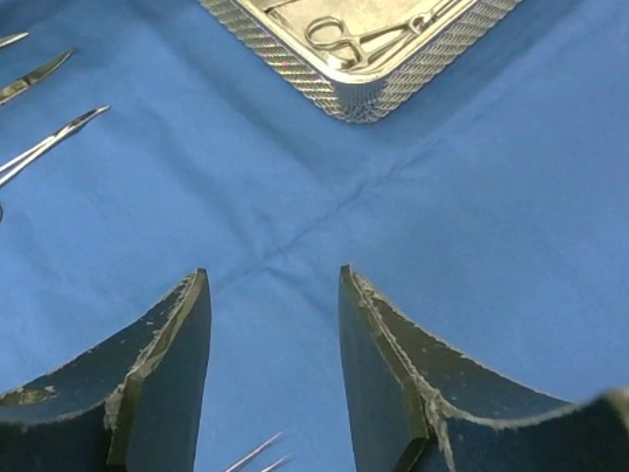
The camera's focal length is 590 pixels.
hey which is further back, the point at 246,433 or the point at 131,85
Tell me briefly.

The point at 131,85 is deeper.

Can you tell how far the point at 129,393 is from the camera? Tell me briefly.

7.4 centimetres.

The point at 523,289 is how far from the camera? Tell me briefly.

Its depth is about 33.4 centimetres.

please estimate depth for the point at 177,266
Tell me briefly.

Roughly 34.7 centimetres from the viewpoint.

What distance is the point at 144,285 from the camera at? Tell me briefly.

Close to 34.4 centimetres.

